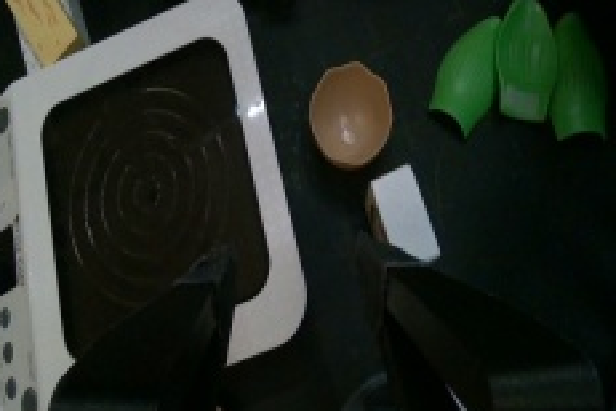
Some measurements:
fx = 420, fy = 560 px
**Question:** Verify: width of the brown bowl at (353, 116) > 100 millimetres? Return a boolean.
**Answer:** False

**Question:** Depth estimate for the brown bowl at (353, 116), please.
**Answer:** About 0.234 metres

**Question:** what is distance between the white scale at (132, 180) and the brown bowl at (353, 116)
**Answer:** About 0.126 metres

